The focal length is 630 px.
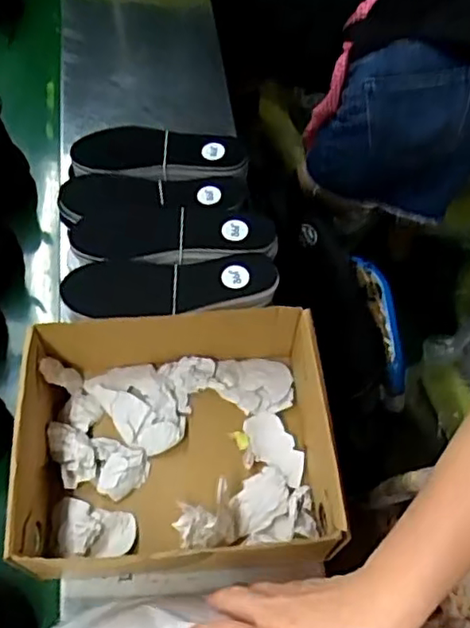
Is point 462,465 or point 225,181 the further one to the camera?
point 225,181

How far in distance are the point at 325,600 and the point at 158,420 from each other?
259 mm

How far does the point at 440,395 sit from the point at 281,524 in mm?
798

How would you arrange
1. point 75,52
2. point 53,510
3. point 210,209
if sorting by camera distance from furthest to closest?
point 75,52
point 210,209
point 53,510

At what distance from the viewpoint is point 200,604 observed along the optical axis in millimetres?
498

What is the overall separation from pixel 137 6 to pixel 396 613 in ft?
3.413

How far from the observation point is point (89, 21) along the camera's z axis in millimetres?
1028

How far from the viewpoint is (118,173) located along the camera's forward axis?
738 millimetres

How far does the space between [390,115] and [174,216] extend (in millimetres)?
384

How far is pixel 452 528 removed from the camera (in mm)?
385

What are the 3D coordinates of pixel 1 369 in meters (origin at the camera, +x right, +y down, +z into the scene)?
(-0.270, 0.065, 0.711)

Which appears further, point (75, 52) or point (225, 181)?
point (75, 52)

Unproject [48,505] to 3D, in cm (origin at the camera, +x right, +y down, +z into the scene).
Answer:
(-16.9, 17.3, 55.5)

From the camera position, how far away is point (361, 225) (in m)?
1.531

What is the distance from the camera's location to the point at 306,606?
0.408m

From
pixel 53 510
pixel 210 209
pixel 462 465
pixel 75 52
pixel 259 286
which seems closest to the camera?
pixel 462 465

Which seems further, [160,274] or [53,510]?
[160,274]

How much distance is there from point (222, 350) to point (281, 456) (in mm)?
123

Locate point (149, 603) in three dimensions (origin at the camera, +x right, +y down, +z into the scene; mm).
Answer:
(-72, 243, 517)

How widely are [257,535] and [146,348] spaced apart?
0.687 ft

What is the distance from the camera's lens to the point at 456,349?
1.260 meters

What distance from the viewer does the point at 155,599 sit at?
0.520m

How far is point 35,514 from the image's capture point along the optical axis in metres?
0.533
